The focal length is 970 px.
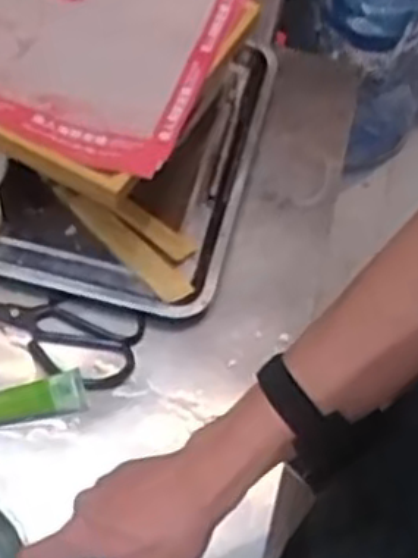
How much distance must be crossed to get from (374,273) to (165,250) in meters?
0.393

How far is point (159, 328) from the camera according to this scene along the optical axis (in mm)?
890

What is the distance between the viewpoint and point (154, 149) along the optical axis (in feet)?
2.731

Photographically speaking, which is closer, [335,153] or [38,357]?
[38,357]

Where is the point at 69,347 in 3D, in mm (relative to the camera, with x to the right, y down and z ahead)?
(-127, 62, 878)

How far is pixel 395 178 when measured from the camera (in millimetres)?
1984

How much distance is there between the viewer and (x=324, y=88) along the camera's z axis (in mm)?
1071

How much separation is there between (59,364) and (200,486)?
319 millimetres

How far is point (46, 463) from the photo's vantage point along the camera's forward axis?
84.6cm

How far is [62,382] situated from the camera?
33.24 inches

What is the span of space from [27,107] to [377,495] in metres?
0.462

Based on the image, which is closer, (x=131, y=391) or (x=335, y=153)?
(x=131, y=391)

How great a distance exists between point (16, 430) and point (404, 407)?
403mm

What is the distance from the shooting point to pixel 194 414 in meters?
0.870

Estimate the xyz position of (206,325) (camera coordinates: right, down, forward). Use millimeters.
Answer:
(-3, 43, 897)

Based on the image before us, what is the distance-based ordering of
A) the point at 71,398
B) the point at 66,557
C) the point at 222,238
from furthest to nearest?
the point at 222,238 > the point at 71,398 > the point at 66,557

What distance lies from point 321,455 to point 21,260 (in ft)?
1.234

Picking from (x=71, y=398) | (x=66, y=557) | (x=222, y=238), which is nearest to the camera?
(x=66, y=557)

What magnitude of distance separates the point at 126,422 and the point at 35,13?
1.269 ft

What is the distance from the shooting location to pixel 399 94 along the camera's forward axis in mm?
1953

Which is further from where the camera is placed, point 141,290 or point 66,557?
point 141,290

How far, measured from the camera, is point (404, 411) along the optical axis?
0.556 metres

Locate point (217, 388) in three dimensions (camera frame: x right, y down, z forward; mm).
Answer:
(8, 100, 880)
